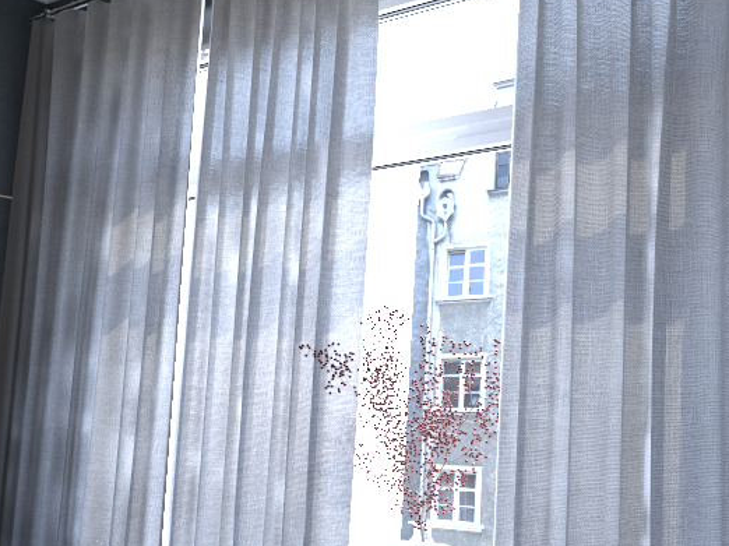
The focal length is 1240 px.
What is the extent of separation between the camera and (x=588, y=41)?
2.81 metres

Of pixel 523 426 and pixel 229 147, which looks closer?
pixel 523 426

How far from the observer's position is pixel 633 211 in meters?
2.66

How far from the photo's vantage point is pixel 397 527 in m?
3.46

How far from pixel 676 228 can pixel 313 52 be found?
47.3 inches

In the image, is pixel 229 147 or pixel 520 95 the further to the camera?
pixel 229 147

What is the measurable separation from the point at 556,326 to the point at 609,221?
0.26 m

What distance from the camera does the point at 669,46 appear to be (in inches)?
105

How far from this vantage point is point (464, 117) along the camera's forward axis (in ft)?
11.5

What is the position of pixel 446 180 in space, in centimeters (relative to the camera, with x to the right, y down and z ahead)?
(23, -26, 356)

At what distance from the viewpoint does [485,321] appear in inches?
133

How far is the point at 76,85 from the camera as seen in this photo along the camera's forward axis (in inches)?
165

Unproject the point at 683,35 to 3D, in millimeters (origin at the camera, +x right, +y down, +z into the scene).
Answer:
(663, -496, 2669)

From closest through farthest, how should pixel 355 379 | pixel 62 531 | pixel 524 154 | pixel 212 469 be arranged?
pixel 524 154 < pixel 355 379 < pixel 212 469 < pixel 62 531

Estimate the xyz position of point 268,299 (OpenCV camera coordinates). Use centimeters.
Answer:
(-26, 7, 336)

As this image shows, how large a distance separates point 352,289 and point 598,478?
86 cm

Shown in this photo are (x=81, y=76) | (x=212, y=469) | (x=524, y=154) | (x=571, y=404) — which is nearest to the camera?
(x=571, y=404)

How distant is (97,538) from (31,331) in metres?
0.82

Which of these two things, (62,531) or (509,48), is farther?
(62,531)

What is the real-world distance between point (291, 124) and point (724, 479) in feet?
5.16

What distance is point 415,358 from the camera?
3.52 meters

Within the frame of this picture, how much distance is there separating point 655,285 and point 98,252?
6.53 feet

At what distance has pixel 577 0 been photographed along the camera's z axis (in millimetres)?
2853
